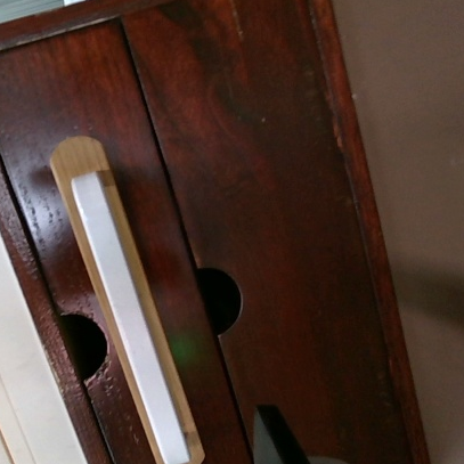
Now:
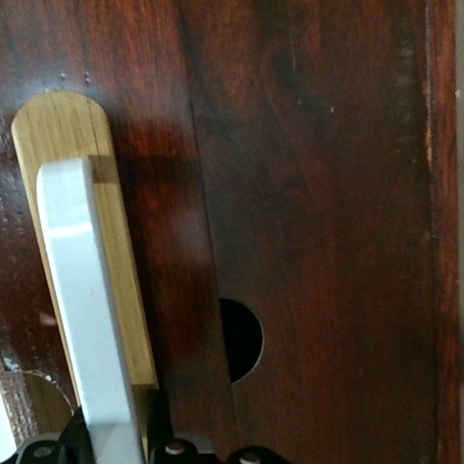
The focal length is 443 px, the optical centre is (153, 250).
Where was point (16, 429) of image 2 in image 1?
[64, 391]
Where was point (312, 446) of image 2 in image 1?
[293, 375]
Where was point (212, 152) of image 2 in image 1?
[182, 161]
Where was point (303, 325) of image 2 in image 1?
[269, 281]
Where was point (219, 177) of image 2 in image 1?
[190, 179]
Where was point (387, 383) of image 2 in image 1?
[341, 318]
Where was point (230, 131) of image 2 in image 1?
[193, 145]
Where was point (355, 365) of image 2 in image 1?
[314, 306]
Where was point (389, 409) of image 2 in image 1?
[346, 338]
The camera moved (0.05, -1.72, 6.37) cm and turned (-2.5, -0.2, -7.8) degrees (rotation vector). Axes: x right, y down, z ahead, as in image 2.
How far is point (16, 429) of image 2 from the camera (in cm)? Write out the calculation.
Match in image 1: (64, 391)
Lens distortion: small
Without the rotation = (64, 391) rotated by (2.5, 0.2, 7.8) degrees = (50, 357)
Shift in y = 357 - 429 = -72 px
Pixels from centre = 357 - 250 = 107 px
Depth = (focal length · move down - pixels from centre · move ahead) / shift = (443 · (-1.72) - 107 · 6.37) / (-72) = (-761.96 - 681.59) / (-72) = -1443.55 / (-72) = 20.0 cm
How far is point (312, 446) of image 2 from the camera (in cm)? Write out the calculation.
Match in image 1: (293, 375)
Lens distortion: small
Without the rotation = (293, 375) rotated by (2.5, 0.2, 7.8) degrees = (276, 372)
Shift in y = 372 - 446 = -74 px
Pixels from centre = 372 - 250 = 122 px
Depth = (focal length · move down - pixels from centre · move ahead) / shift = (443 · (-1.72) - 122 · 6.37) / (-74) = (-761.96 - 777.14) / (-74) = -1539.1 / (-74) = 20.8 cm
